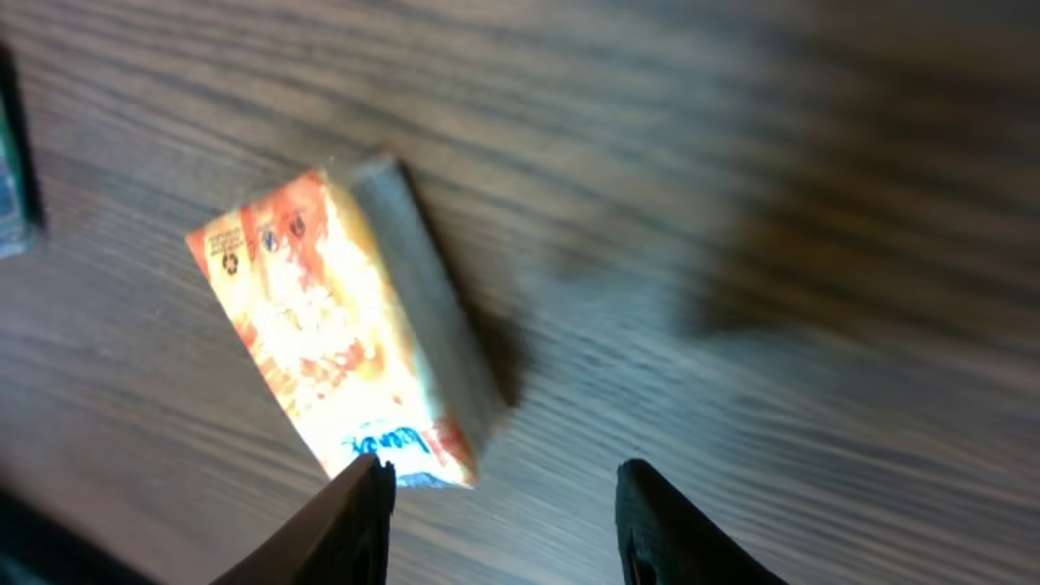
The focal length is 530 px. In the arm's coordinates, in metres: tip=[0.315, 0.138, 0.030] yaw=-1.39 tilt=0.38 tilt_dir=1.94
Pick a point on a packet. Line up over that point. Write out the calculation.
Packet: at (319, 262)
Where the gripper would land: (572, 367)
Offset right in the picture ~ -0.046 m
Offset up in the picture ~ 0.031 m
Picture right, in the arm's axes = (cos(yaw), sin(yaw)) = (cos(-1.39), sin(-1.39)) = (0.180, -0.984)
Picture up, in the arm's axes = (-sin(yaw), cos(yaw)) = (0.984, 0.180)
Move = offset right * picture right + offset up * picture up = -0.046 * (0.180, -0.984) + 0.031 * (0.984, 0.180) = (0.022, 0.051) m
New position = tip + move = (0.315, 0.138) + (0.022, 0.051) = (0.337, 0.189) m
Length of the move = sqrt(0.022**2 + 0.051**2) = 0.056 m
Already lined up (within 0.02 m)? 0.056 >= 0.02, so no
